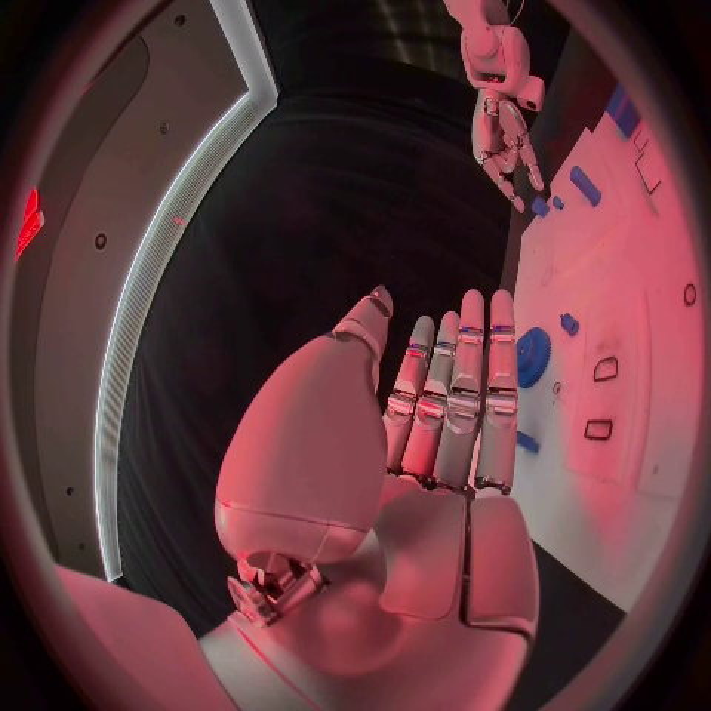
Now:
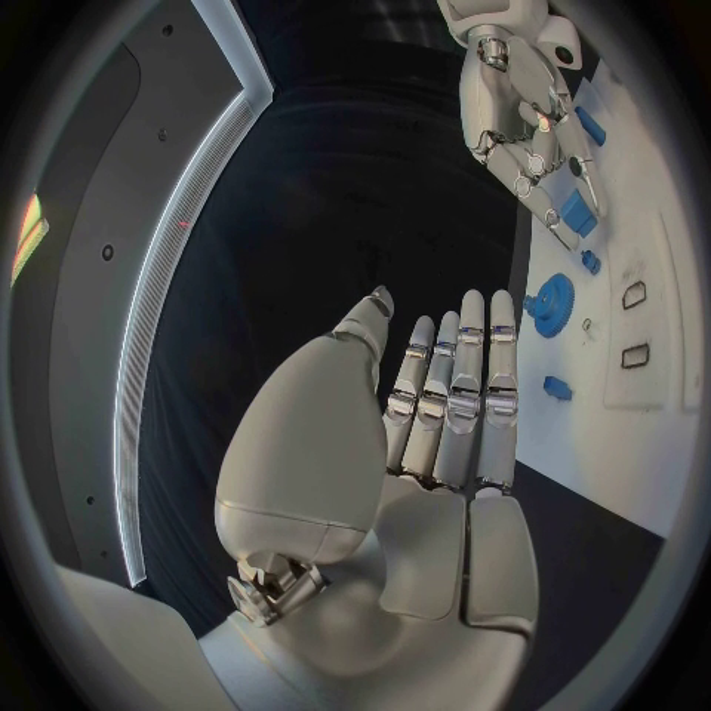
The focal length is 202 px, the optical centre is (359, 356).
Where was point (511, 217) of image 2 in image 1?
[501, 246]
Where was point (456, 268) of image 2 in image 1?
[443, 294]
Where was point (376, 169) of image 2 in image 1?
[373, 188]
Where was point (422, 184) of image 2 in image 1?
[416, 208]
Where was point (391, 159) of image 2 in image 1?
[388, 179]
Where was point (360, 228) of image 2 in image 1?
[352, 246]
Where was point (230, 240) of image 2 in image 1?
[224, 242]
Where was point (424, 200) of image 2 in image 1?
[416, 224]
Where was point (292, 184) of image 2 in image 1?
[289, 193]
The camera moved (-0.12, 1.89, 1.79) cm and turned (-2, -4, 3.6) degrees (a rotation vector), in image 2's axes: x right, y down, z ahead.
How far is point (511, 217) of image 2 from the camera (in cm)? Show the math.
In image 1: (501, 246)
Lens distortion: too large to triangulate
Estimated depth ≈ 51.9 cm
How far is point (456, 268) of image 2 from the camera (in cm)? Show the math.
In image 1: (443, 294)
Lens distortion: too large to triangulate
Estimated depth ≈ 53.8 cm
